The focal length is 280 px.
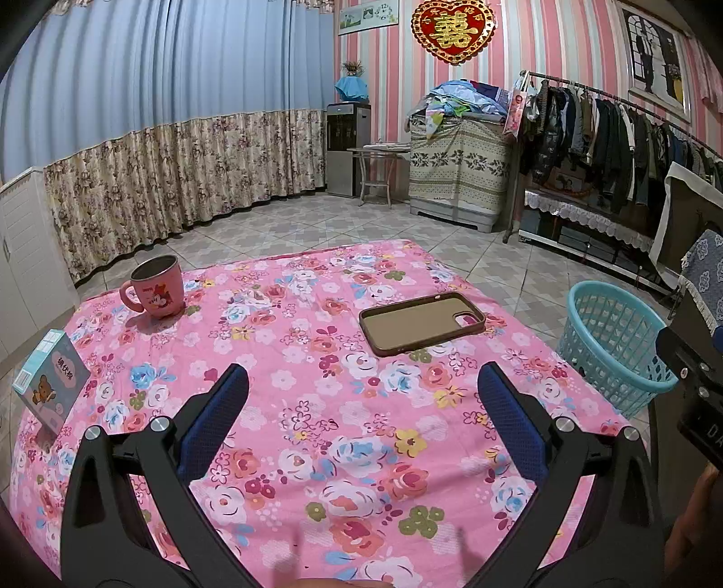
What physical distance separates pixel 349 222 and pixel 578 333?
6.422ft

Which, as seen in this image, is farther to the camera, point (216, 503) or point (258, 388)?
point (258, 388)

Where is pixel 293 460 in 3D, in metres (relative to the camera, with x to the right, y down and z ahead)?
(-0.051, 0.129, 0.178)

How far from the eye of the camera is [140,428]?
17.8cm

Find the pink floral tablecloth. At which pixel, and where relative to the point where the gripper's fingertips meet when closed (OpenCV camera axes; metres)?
(316, 407), offset (-0.039, 0.069, 0.096)

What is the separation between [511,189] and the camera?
1.932 metres

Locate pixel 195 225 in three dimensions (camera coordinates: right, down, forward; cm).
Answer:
(-149.9, -56.4, 216.8)

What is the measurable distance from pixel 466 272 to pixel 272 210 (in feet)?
5.987

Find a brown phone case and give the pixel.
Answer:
[422,321]

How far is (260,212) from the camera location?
240.6cm

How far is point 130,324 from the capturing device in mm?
305

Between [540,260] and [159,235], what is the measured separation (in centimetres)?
288.8

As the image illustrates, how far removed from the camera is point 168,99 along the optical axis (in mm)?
1393

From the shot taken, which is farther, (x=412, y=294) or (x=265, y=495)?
(x=412, y=294)

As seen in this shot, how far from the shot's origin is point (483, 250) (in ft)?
5.624

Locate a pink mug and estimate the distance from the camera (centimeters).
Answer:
[156,289], 29.2 centimeters

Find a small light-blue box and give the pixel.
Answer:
[49,385]

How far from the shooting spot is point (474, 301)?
0.370 metres

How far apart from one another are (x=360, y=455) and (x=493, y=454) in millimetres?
105

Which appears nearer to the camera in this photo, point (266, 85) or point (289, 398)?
point (289, 398)

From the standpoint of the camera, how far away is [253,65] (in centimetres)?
180.2
